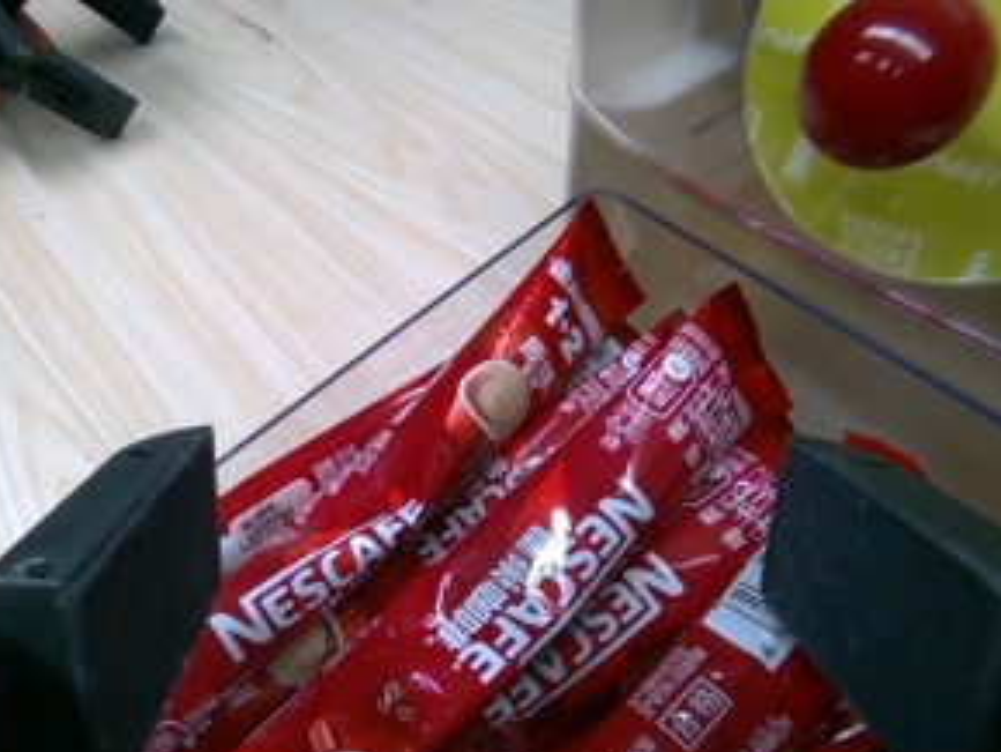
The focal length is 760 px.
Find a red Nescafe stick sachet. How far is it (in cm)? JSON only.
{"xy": [483, 608], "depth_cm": 11.4}
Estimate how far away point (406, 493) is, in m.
0.130
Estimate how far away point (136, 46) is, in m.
0.404
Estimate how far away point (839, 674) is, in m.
0.081
